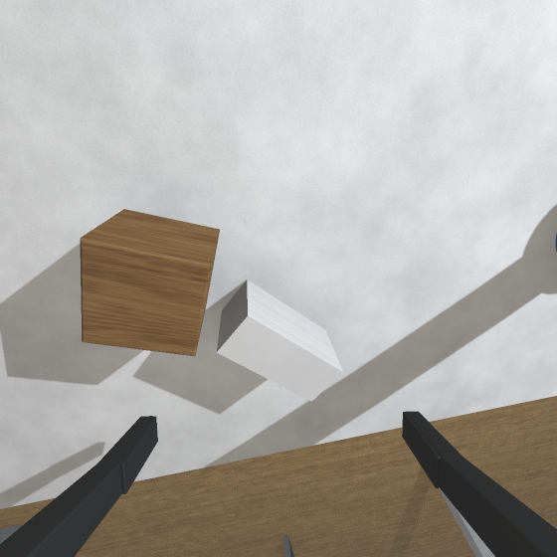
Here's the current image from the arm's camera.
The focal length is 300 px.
Please tell me the depth of the surface at (408, 221) as seen from the camera.
A: 21.2 cm
B: 30.8 cm
Answer:
A
At what distance from the camera does the block @ (277, 342) appear?
A: 83.1 cm
B: 18.6 cm
C: 39.3 cm
Answer:
B
For this image, determine the depth of the surface at (332, 390).
A: 27.7 cm
B: 14.5 cm
Answer:
A
Estimate depth: the surface at (232, 325).
A: 2.0 cm
B: 8.8 cm
C: 18.8 cm
D: 4.2 cm
Answer:
C
What's the spatial distance between the surface at (332, 390) and the surface at (227, 148)?
A: 11.5 cm
B: 42.6 cm
C: 22.1 cm
Answer:
C
